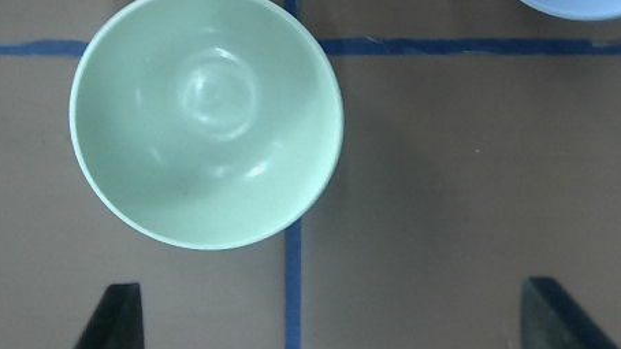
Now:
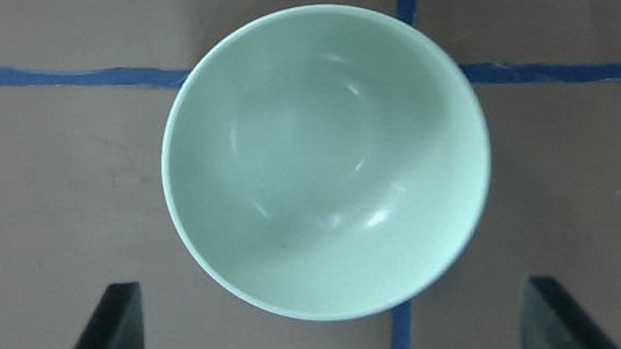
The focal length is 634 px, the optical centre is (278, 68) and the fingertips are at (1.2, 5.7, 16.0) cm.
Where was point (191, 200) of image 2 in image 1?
[100, 151]
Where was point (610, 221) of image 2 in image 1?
[472, 175]
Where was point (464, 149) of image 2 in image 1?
[327, 111]
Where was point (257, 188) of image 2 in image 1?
[161, 144]
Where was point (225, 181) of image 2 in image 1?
[131, 137]
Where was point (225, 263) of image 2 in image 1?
[129, 205]
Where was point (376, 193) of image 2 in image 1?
[261, 149]
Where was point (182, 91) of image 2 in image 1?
[85, 57]
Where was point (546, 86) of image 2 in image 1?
[413, 58]
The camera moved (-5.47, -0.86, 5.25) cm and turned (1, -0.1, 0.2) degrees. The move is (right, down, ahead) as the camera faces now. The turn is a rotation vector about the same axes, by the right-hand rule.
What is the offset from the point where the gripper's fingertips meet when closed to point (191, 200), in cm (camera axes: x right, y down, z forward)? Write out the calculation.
Match in image 1: (100, 151)
Lens distortion: small
Corrected for the turn = (100, 151) rotated by (-1, 0.1, -0.2) degrees = (101, 163)
Parallax in x = 101 - 191 = -90 px
Pixels from centre = 101 - 278 = -177 px
Depth = (focal length * move right - pixels from centre * move ahead) / parallax = (634 * (-5.47) - (-177) * 5.25) / (-90) = (-3467.98 - (-929.25)) / (-90) = -2538.73 / (-90) = 28.2 cm
Right of the camera = (x - centre x) * depth / focal length = (191 - 278) * 28.2 / 634 = -3.9 cm
Down from the camera = (y - centre y) * depth / focal length = (200 - 68) * 28.2 / 634 = 5.9 cm
Offset = (right, down, depth) - fingertips = (-3.9, 5.9, 28.2) - (1.2, 5.7, 16.0) = (-5.1, 0.2, 12.2) cm
Would closing now pinch that exact spot? no
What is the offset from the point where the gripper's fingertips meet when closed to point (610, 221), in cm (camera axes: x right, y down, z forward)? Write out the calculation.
Match in image 1: (472, 175)
Lens distortion: small
Corrected for the turn = (472, 175) rotated by (-1, 0.1, -0.2) degrees = (474, 186)
Parallax in x = 474 - 610 = -136 px
Pixels from centre = 474 - 278 = 196 px
Depth = (focal length * move right - pixels from centre * move ahead) / parallax = (634 * (-5.47) - 196 * 5.25) / (-136) = (-3467.98 - 1029) / (-136) = -4496.98 / (-136) = 33.1 cm
Right of the camera = (x - centre x) * depth / focal length = (610 - 278) * 33.1 / 634 = 17.3 cm
Down from the camera = (y - centre y) * depth / focal length = (221 - 68) * 33.1 / 634 = 8.0 cm
Offset = (right, down, depth) - fingertips = (17.3, 8.0, 33.1) - (1.2, 5.7, 16.0) = (16.1, 2.3, 17.1) cm
Would closing now pinch that exact spot? no
